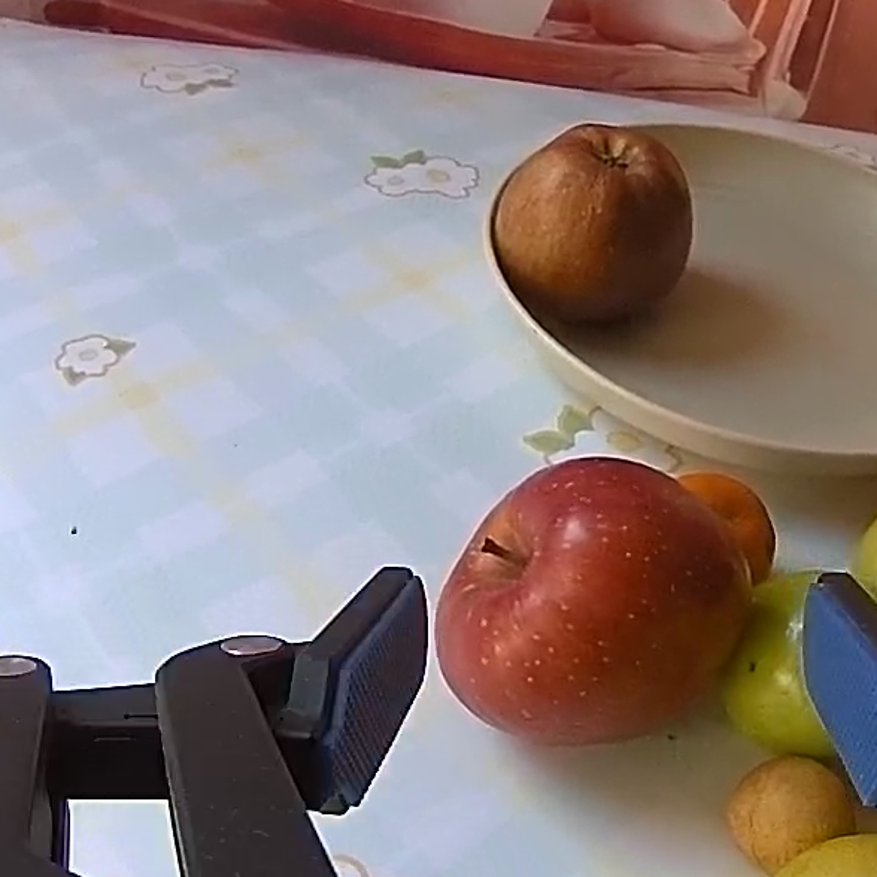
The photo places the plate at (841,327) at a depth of 39 centimeters.
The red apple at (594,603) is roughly 6 centimeters across.
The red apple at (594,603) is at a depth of 21 centimeters.
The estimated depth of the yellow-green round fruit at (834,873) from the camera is 20 centimeters.
